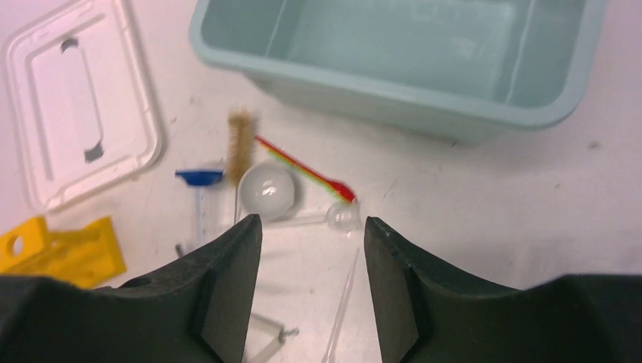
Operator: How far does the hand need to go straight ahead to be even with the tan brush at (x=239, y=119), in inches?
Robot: 8.9 in
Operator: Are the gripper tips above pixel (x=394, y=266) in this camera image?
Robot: yes
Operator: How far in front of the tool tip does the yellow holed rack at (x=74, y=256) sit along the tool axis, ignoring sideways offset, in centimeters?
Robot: 11.1 cm
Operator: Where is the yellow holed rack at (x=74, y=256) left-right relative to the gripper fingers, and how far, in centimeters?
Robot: 30.9 cm to the left
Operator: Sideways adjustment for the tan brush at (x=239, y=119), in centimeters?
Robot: 9.0 cm to the left
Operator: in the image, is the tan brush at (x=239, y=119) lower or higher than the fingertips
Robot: higher
